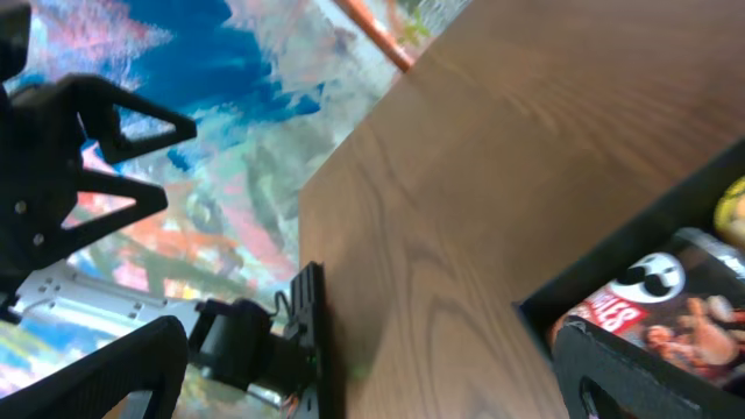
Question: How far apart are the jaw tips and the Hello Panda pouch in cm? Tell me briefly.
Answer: 18.4 centimetres from the fingertips.

